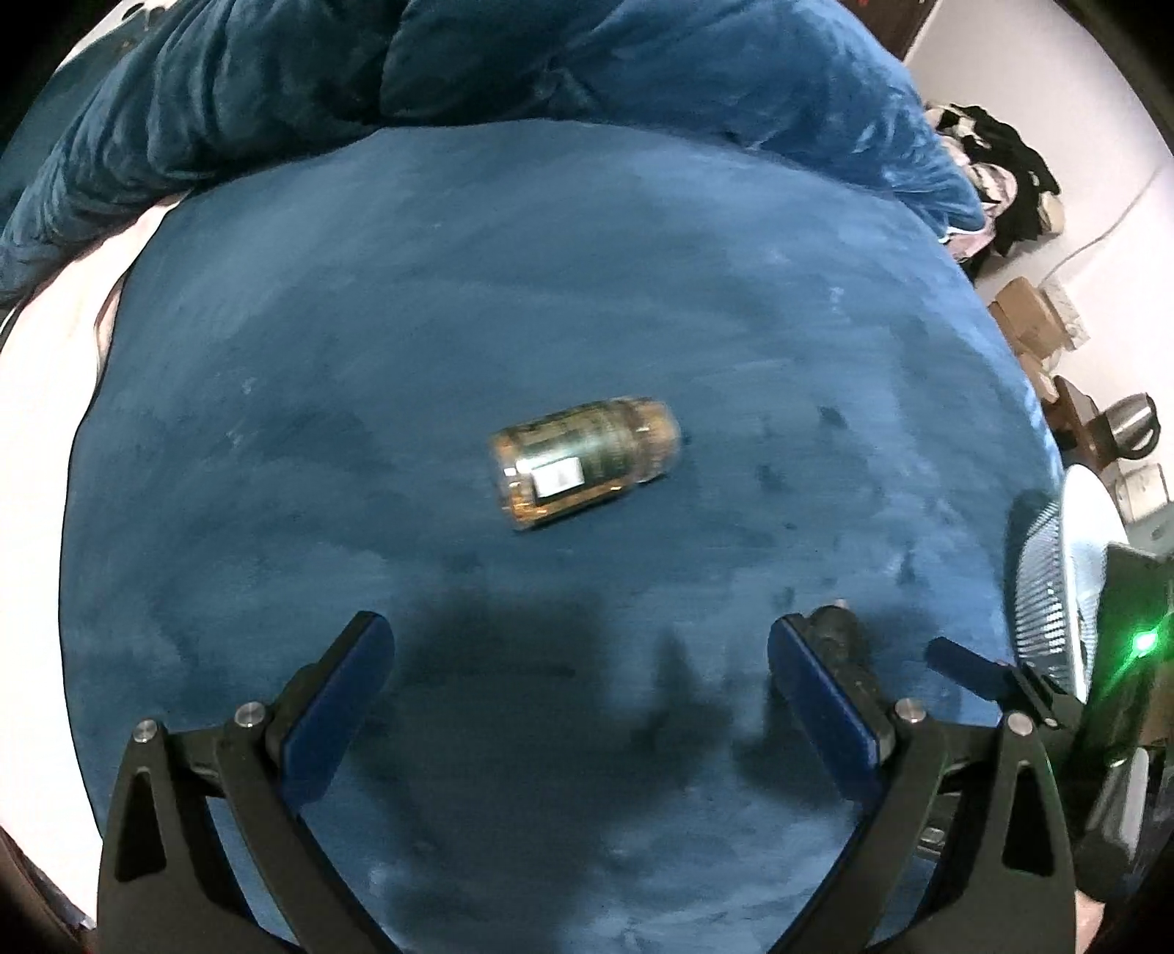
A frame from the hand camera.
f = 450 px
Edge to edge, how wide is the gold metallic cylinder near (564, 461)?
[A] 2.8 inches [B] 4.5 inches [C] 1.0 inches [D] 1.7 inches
D
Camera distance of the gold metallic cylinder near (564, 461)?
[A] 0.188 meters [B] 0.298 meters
A
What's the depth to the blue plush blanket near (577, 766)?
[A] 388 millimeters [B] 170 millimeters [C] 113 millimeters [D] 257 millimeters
B
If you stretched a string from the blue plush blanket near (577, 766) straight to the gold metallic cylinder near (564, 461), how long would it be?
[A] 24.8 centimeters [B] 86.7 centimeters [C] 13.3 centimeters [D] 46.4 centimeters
C
